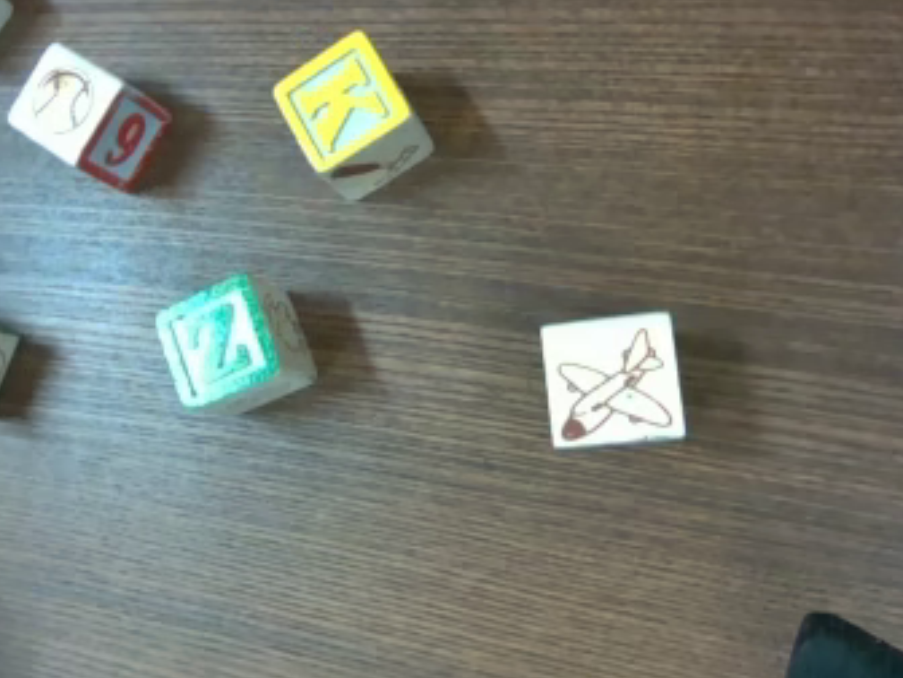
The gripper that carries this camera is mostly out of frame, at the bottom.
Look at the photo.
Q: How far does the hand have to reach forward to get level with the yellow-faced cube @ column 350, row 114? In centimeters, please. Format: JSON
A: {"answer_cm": 16.1}
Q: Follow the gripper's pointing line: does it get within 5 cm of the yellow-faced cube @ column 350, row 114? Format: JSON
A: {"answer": true}
